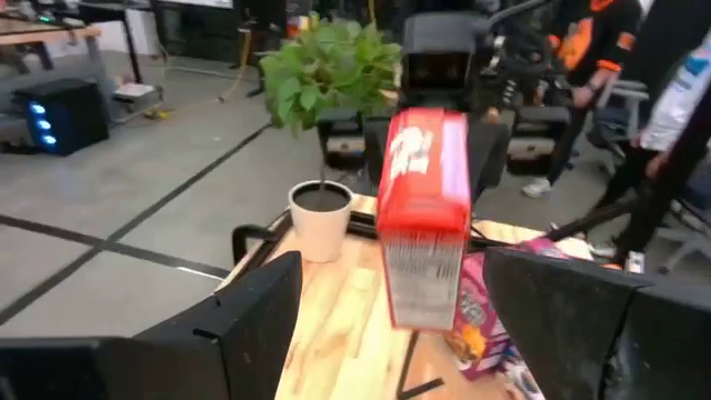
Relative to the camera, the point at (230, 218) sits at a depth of 228.0 centimetres.
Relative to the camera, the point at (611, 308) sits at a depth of 6.2 centimetres.
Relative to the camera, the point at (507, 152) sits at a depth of 27.0 centimetres.
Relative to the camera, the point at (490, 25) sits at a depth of 24.7 centimetres.
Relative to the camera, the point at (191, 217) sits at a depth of 224.8 centimetres.
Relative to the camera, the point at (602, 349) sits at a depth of 6.1 centimetres.
